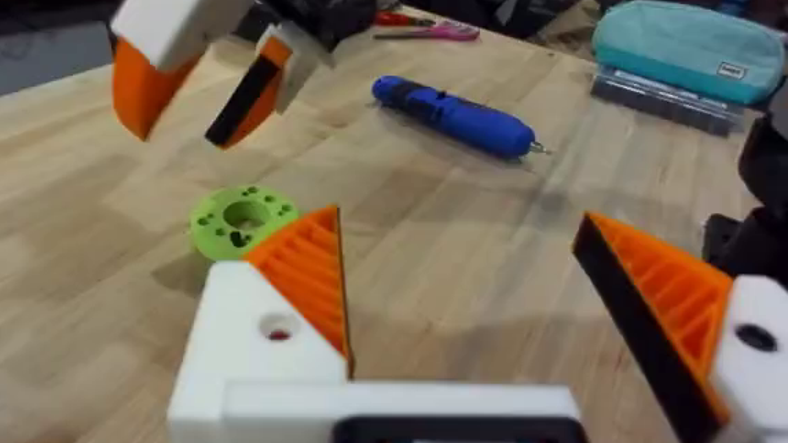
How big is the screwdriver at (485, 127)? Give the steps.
True span ≈ 22.7 cm
Endpoints: (374, 83), (549, 153)
Span in pixels = √((549 - 374)² + (153 - 83)²) = 188 px
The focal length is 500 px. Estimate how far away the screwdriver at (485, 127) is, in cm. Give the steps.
Depth = focal length × true span / span in pixels = 500 × 22.7 / 188 = 60.4 cm
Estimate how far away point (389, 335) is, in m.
0.357
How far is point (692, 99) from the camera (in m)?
0.697
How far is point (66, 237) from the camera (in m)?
0.397
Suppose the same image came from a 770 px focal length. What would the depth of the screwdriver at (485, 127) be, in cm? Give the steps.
Depth = focal length × true span / span in pixels = 770 × 22.7 / 188 = 93.0 cm
